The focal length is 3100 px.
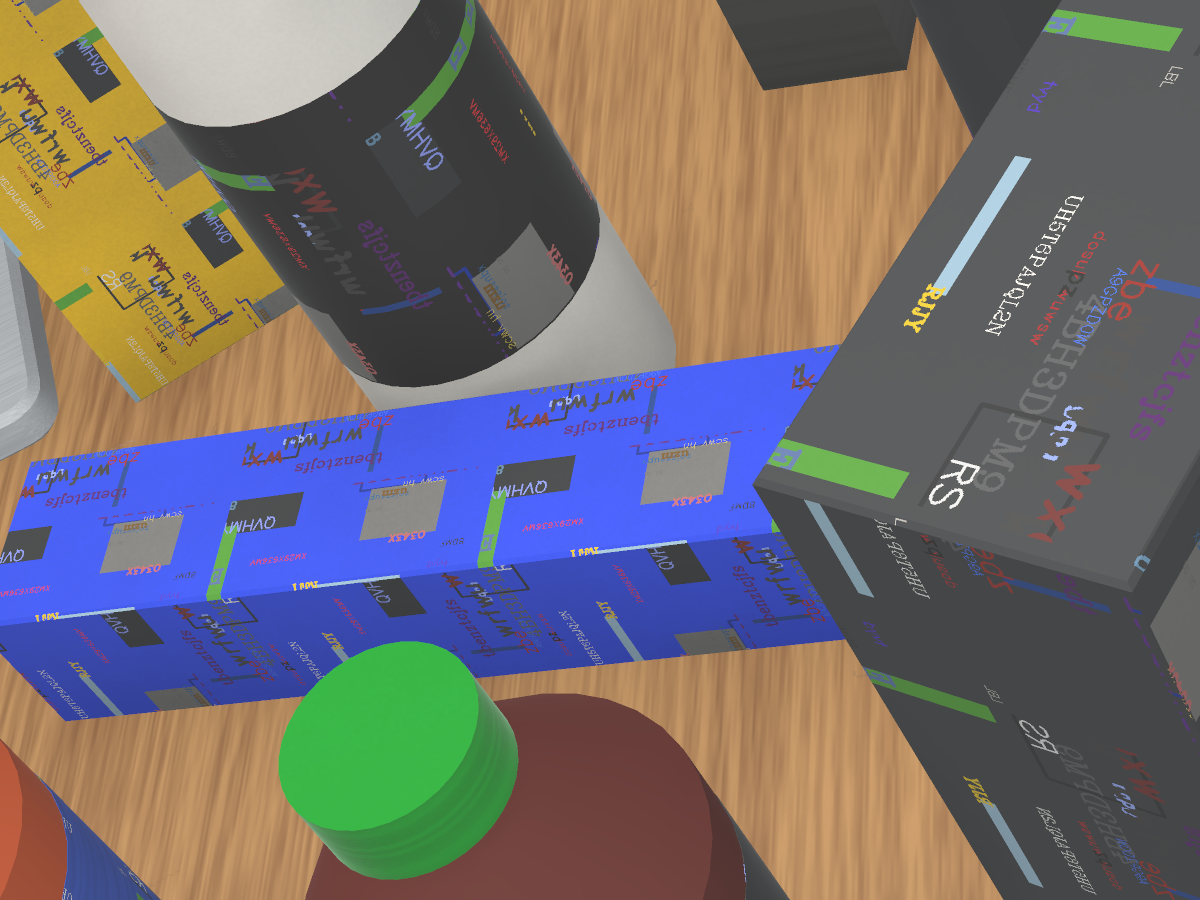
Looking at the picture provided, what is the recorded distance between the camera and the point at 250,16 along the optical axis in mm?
524

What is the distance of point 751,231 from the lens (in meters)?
0.645

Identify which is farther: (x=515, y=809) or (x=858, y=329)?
(x=515, y=809)

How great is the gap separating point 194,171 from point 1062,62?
28.6 centimetres

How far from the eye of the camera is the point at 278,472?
60.4cm

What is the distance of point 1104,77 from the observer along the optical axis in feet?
1.326

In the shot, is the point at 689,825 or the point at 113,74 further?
the point at 113,74

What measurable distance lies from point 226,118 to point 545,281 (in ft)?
0.248

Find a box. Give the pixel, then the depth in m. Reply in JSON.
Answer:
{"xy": [414, 542], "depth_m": 0.577}

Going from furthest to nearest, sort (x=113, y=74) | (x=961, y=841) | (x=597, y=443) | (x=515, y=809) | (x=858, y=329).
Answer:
(x=113, y=74)
(x=597, y=443)
(x=961, y=841)
(x=515, y=809)
(x=858, y=329)

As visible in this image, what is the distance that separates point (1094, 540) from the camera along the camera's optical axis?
14.13 inches

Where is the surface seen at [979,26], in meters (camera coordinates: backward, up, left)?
(-0.532, 0.073, -0.065)

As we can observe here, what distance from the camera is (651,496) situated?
0.560 meters

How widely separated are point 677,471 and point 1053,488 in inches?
7.86

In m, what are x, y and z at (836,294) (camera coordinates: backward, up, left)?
(-0.624, 0.031, -0.048)

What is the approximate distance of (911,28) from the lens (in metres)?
0.661

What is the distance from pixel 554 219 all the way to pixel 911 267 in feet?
0.642

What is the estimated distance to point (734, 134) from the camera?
26.17 inches
